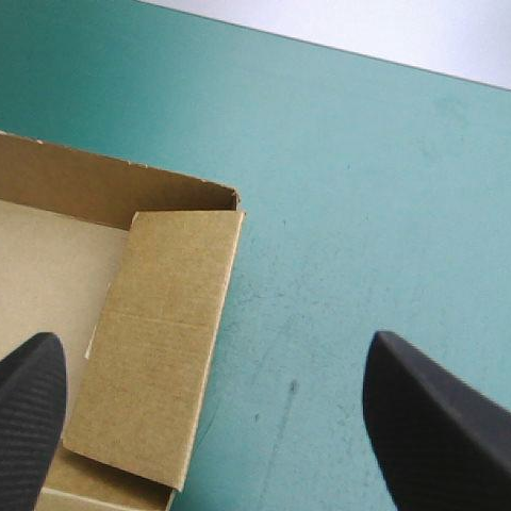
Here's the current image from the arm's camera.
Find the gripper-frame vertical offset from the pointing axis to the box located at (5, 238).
Down by 9.6 cm.

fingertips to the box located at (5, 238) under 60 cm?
Yep.

